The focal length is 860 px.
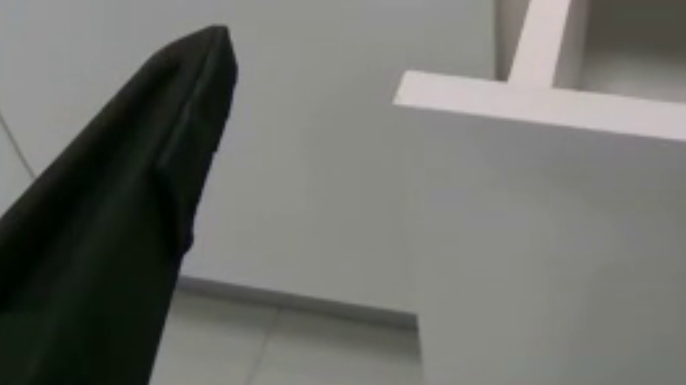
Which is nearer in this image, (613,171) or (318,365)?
(613,171)

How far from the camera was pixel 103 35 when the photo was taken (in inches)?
23.49

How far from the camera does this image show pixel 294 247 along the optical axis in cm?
70.4

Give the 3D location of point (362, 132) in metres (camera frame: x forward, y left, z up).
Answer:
(0.587, -0.014, 0.041)

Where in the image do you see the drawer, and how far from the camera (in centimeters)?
(666, 252), 29.4 centimeters

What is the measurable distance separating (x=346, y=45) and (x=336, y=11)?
2.5 cm

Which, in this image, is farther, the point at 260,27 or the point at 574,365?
the point at 260,27

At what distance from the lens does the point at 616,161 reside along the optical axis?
0.27 meters

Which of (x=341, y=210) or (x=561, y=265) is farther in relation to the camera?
(x=341, y=210)

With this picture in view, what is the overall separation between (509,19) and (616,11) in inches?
4.78

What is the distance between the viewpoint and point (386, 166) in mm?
606

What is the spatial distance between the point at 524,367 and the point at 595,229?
98 mm

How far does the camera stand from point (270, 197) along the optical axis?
66.6 cm

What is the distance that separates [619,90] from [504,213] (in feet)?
0.83

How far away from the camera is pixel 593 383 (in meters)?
0.37

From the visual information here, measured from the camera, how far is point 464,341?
0.37 metres

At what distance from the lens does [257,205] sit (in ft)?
2.23

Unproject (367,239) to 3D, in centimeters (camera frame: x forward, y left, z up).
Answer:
(66.7, -2.1, -3.5)
